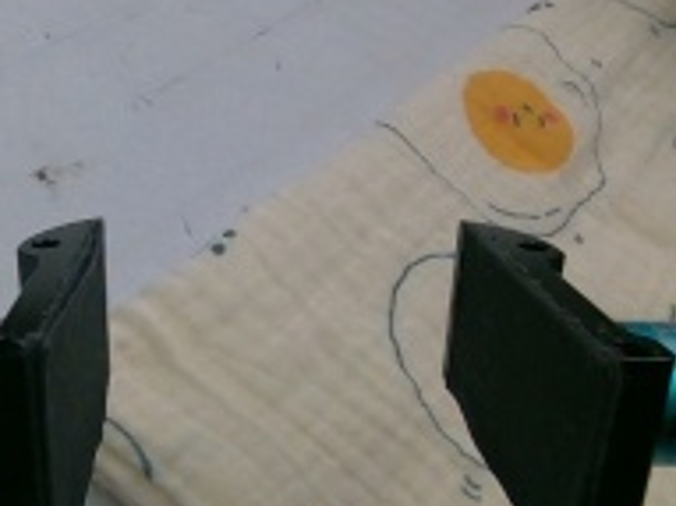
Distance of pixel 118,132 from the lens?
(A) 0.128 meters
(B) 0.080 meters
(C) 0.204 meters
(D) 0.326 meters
C
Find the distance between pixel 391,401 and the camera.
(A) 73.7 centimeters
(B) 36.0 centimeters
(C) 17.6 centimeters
C
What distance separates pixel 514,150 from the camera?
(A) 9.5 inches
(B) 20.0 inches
A
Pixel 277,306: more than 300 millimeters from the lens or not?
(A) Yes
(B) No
B
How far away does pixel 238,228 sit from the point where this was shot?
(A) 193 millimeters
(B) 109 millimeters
A
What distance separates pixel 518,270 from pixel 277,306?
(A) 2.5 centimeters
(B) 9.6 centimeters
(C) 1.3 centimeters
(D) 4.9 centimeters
B
